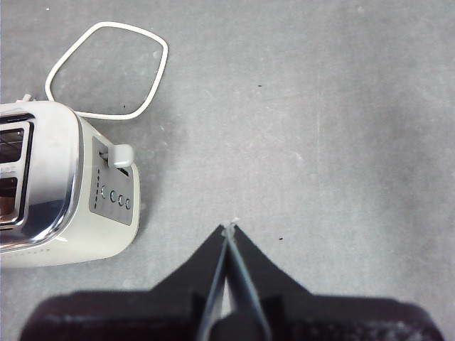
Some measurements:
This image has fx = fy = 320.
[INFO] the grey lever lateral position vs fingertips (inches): left by 4.9
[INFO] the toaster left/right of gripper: left
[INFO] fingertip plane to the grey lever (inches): 8.7
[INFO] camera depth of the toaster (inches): 11.8
